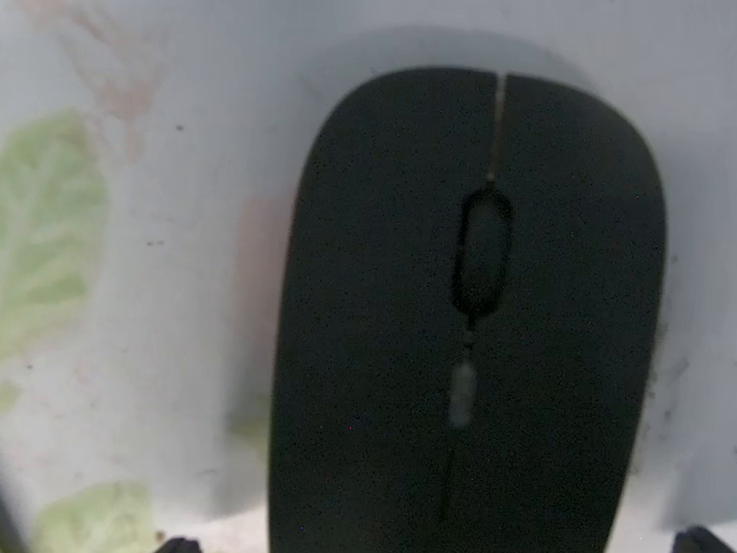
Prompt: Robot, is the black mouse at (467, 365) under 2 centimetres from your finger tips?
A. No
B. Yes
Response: A

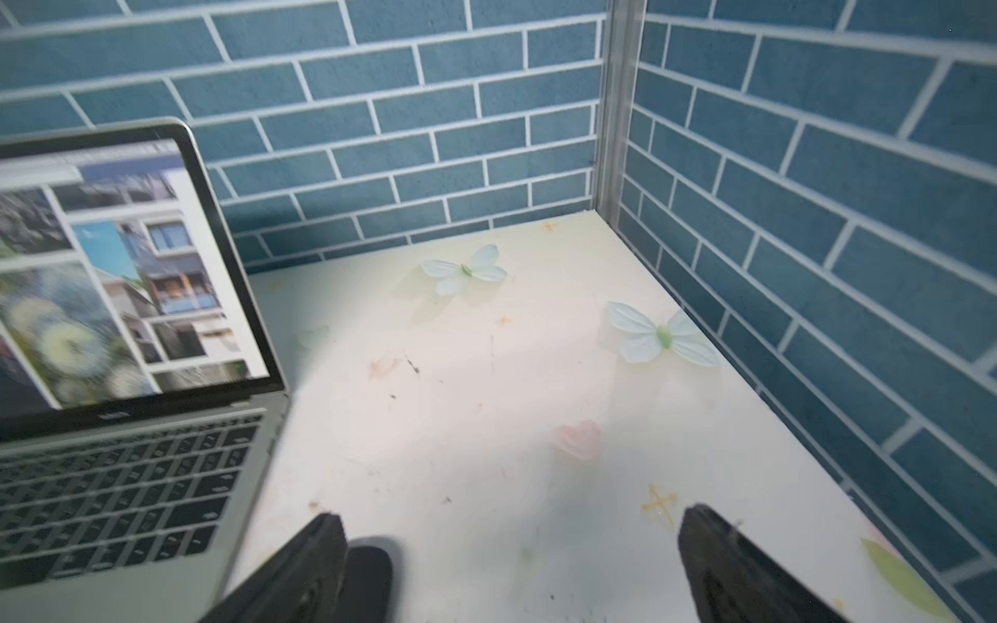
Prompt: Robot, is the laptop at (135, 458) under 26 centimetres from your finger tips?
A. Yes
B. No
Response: B

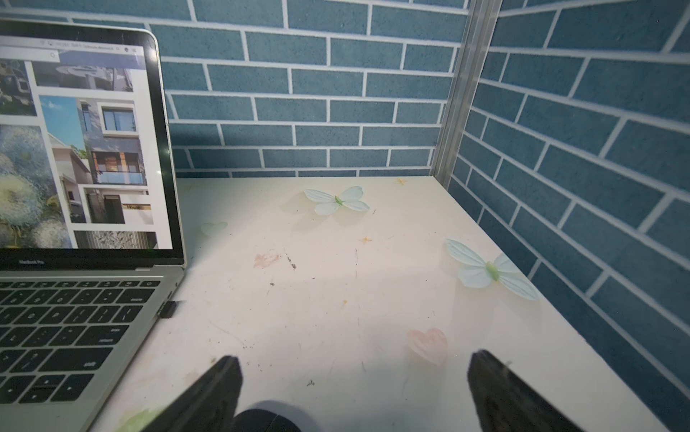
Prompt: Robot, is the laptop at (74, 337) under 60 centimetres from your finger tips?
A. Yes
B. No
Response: A

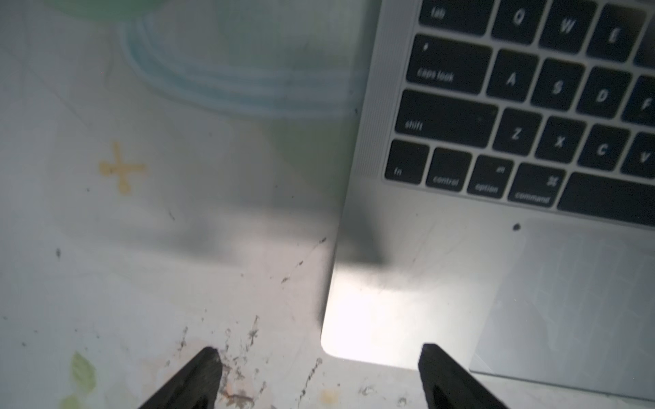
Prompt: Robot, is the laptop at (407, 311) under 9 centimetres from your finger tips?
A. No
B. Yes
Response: B

